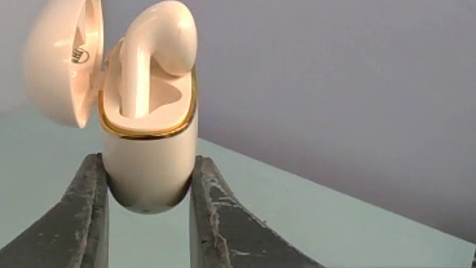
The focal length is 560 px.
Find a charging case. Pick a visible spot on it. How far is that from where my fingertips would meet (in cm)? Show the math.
Where the fingertips would meet: pixel (156, 167), depth ~ 14.9 cm
Charging case: pixel (71, 79), depth ~ 11.6 cm
Forward = object depth - fingertip depth = 11.6 - 14.9 = -3.3 cm
Right of the fingertips ~ -1.7 cm
Down from the fingertips ~ -2.2 cm
Distance = sqrt(forward**2 + right**2 + down**2) = sqrt((-3.3)**2 + (-1.7)**2 + (-2.2)**2) = 4.3 cm
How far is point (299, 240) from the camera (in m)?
0.700
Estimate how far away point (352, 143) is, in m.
0.830
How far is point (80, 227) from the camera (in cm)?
9.5
